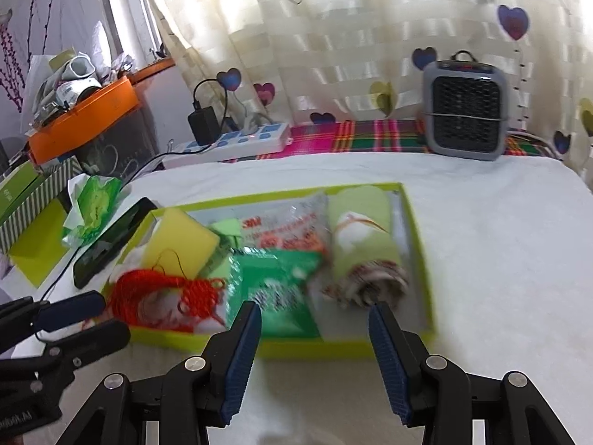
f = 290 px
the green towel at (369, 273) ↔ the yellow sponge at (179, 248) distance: 15.2 centimeters
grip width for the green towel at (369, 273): 4.3 centimeters
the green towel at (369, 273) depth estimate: 16.3 centimeters
